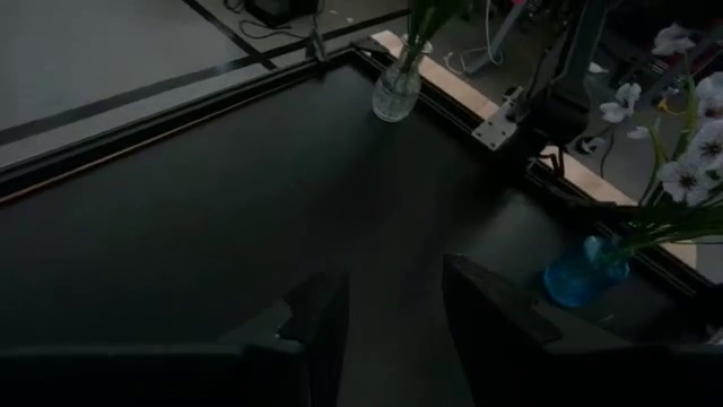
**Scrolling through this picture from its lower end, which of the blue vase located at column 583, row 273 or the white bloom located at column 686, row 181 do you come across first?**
the blue vase

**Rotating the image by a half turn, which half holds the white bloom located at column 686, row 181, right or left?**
left

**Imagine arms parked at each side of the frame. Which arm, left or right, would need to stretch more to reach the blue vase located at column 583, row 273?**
left

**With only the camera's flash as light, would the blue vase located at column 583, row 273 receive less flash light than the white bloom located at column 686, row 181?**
yes

